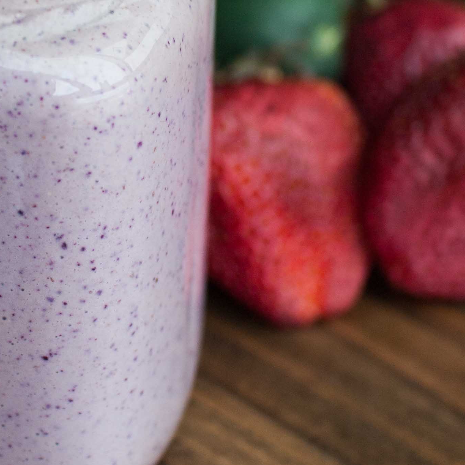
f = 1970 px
Camera distance of the red strawberry seen at (287, 198)?

About 39.6 centimeters.

What's the distance to point (330, 306) from the camera position?

About 39.8 centimeters.

Would point (321, 409) be more than 30 centimeters from the camera in this shot? Reply YES or NO.

YES.

